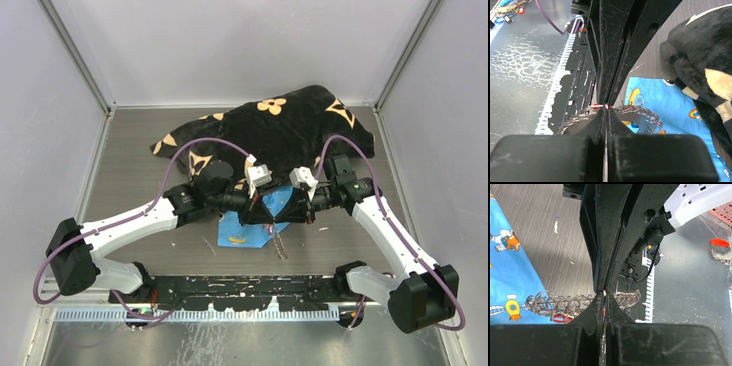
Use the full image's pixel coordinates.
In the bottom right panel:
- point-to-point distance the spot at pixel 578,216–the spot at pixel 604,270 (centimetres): 32.3
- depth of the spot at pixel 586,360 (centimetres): 5.0
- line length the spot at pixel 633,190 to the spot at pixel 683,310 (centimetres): 45.6
